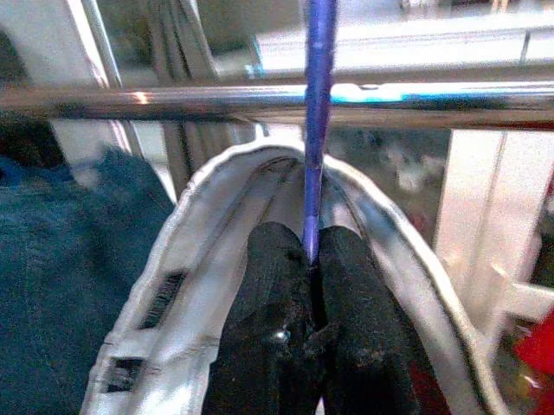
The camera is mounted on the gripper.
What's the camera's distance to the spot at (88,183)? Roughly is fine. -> approximately 315 millimeters
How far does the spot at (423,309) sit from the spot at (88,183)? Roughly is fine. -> approximately 313 millimeters
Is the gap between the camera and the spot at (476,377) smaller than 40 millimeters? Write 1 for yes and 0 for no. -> 0
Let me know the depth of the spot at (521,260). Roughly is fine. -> approximately 536 millimeters
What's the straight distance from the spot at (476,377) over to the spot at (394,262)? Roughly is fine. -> approximately 31 millimeters
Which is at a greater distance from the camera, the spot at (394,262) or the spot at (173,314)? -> the spot at (173,314)
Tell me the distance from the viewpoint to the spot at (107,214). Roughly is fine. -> approximately 319 millimeters
